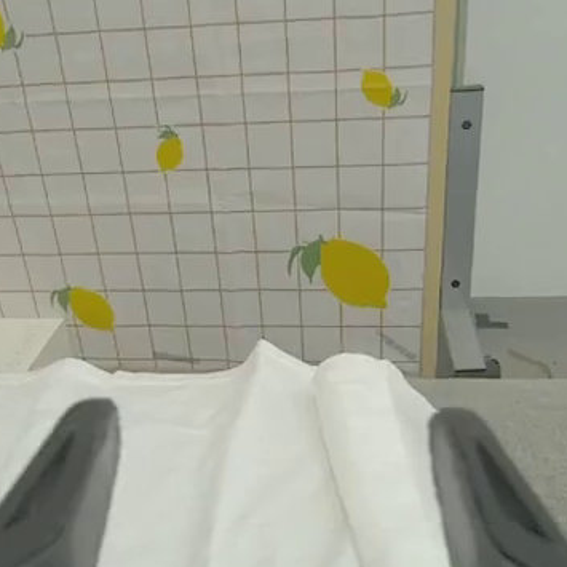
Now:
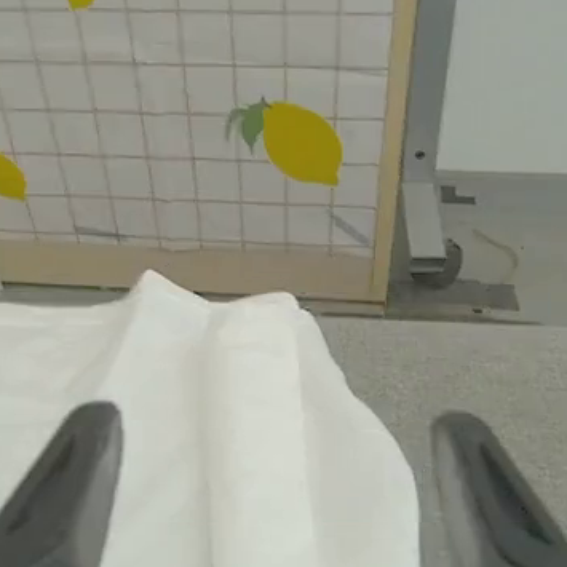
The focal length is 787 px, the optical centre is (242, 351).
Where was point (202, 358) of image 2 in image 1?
[312, 396]
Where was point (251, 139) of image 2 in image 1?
[310, 271]
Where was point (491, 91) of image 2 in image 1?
[516, 228]
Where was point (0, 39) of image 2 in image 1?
[100, 195]
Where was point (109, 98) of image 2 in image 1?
[189, 241]
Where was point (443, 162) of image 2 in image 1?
[476, 290]
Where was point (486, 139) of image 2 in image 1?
[515, 270]
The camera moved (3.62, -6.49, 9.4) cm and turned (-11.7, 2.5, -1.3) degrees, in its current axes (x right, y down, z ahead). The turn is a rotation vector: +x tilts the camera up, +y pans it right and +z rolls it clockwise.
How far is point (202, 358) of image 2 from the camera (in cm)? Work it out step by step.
Same point in image 1: (312, 396)
Lens distortion: small
Without the rotation = (312, 396) rotated by (11.7, -2.5, 1.3) degrees = (279, 236)
Disparity in y = 236 - 358 = -122 px
Pixels from centre = 236 - 351 = -115 px
Depth = (focal length * move down - pixels from centre * move ahead) / disparity = (787 * (-6.49) - (-115) * 9.4) / (-122) = (-5107.63 - (-1081)) / (-122) = -4026.63 / (-122) = 33.0 cm
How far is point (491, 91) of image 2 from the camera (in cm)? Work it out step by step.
Same point in image 1: (516, 228)
Lens distortion: small
Without the rotation = (516, 228) rotated by (11.7, -2.5, 1.3) degrees = (496, 65)
Disparity in y = 65 - 91 = -26 px
Pixels from centre = 65 - 351 = -286 px
Depth = (focal length * move down - pixels from centre * move ahead) / disparity = (787 * (-6.49) - (-286) * 9.4) / (-26) = (-5107.63 - (-2688.4)) / (-26) = -2419.23 / (-26) = 93.0 cm
